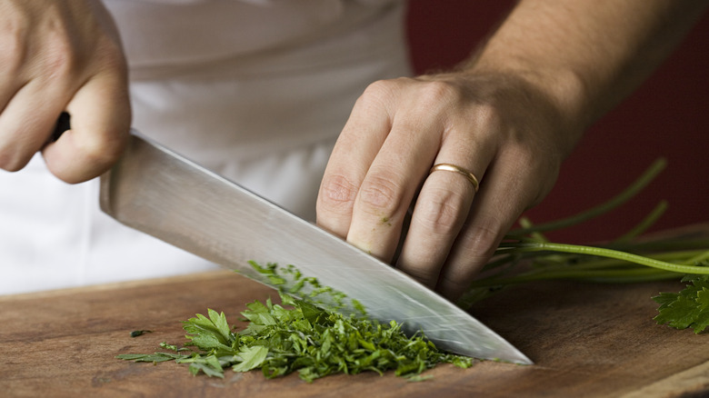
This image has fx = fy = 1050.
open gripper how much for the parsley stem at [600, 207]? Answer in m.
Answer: 0.005m
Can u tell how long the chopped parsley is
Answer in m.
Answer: 0.150m
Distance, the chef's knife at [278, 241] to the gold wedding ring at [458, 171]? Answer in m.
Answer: 0.088m
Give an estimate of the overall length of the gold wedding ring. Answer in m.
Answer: 0.020m
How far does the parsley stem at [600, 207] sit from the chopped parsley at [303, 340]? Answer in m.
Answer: 0.247m
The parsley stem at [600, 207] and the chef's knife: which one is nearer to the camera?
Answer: the chef's knife
